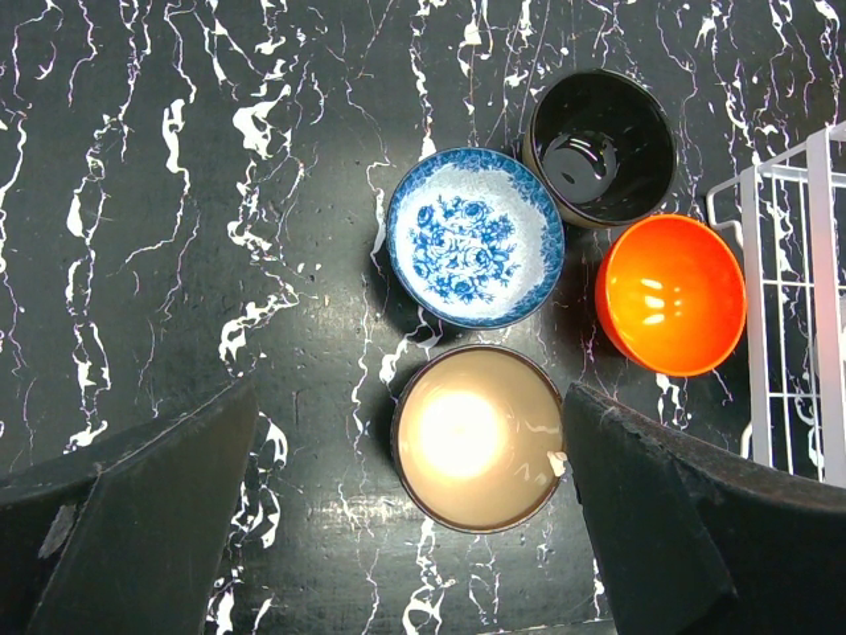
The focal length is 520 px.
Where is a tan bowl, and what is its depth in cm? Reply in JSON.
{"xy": [477, 433], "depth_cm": 36.0}
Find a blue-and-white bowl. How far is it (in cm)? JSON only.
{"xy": [473, 224], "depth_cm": 37.3}
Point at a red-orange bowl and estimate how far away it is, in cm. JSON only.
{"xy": [670, 290], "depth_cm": 38.9}
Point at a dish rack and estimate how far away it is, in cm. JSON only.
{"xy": [780, 287], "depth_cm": 43.4}
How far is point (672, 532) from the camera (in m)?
0.083
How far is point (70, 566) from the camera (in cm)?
7.1
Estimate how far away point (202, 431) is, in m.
0.112
